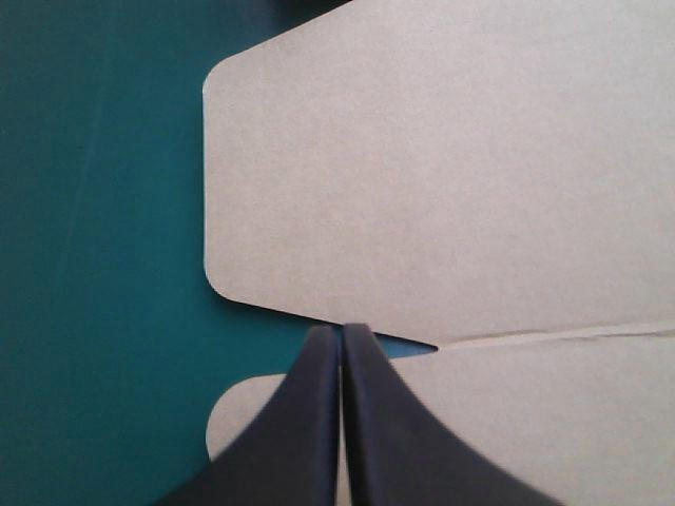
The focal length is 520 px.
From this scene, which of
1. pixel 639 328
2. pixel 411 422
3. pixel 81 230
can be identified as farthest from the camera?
pixel 81 230

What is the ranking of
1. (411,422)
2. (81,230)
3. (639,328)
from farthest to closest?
1. (81,230)
2. (639,328)
3. (411,422)

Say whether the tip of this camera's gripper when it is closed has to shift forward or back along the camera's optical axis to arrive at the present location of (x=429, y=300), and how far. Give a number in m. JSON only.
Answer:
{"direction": "forward", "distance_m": 0.085}

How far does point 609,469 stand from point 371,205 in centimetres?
12.7

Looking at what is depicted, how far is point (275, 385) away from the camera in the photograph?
20.4 cm

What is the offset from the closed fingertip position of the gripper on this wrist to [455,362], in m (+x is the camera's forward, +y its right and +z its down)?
(0.076, 0.044, 0.019)

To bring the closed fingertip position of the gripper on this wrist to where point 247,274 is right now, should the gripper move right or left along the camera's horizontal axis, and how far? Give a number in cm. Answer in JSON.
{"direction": "left", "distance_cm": 3.8}

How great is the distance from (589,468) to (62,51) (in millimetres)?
313

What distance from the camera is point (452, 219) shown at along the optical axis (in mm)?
216

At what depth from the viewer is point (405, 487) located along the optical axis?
6.0cm

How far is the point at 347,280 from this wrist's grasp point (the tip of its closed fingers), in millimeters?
94

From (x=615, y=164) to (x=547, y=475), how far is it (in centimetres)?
12.2

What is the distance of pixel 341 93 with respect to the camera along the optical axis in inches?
9.70

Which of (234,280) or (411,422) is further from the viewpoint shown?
(234,280)

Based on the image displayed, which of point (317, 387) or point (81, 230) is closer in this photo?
point (317, 387)

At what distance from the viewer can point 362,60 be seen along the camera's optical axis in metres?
0.251

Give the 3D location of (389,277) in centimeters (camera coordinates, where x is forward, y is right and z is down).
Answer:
(21.1, 2.3, 2.1)

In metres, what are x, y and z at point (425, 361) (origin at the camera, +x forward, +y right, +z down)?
(0.198, 0.035, 0.051)

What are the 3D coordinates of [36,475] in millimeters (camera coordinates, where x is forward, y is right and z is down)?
(209, -118, 99)

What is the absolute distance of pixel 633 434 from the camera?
0.178 m

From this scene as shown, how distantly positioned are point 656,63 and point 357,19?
135mm

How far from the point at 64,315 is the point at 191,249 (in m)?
0.062

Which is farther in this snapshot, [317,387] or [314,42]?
[314,42]

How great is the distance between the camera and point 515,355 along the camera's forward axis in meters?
0.193

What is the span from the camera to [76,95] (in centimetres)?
27.4

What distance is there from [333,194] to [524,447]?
121 millimetres

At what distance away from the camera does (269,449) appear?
2.79 inches
